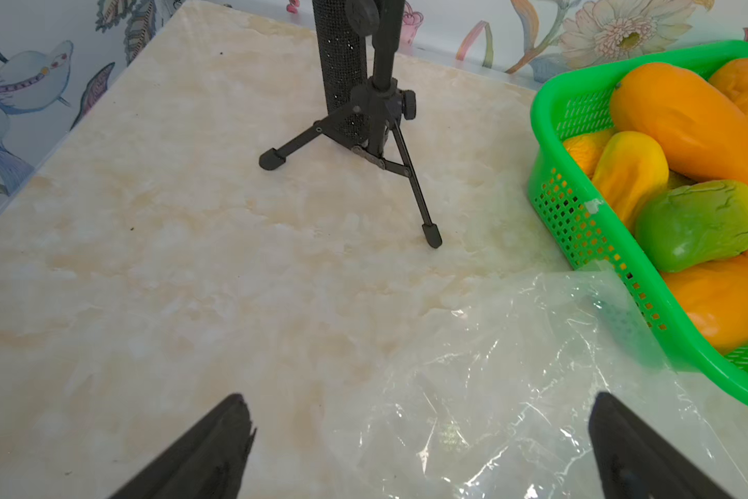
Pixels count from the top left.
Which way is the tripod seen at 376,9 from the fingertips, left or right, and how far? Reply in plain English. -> The TCP must translate sideways to align with the tripod seen at 376,9, by 2.6 cm left.
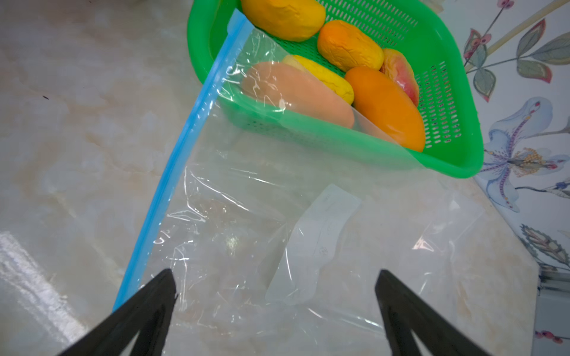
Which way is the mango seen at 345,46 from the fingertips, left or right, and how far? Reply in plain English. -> The TCP must translate sideways to align with the mango seen at 345,46, by 9.7 cm right.
